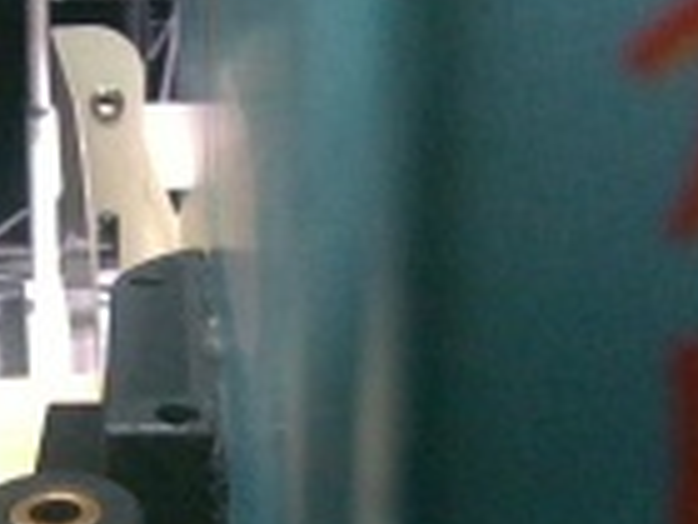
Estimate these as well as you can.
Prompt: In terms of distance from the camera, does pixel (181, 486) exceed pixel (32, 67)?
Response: No

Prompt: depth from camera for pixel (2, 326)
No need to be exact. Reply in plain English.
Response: I'd say 1.8 meters.

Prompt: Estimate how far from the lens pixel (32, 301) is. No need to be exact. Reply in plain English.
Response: Depth: 1.9 meters.

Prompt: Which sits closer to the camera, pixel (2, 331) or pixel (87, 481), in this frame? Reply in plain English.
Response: Closer: pixel (87, 481)

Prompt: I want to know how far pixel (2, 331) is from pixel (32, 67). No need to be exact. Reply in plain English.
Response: 0.5 meters or so.

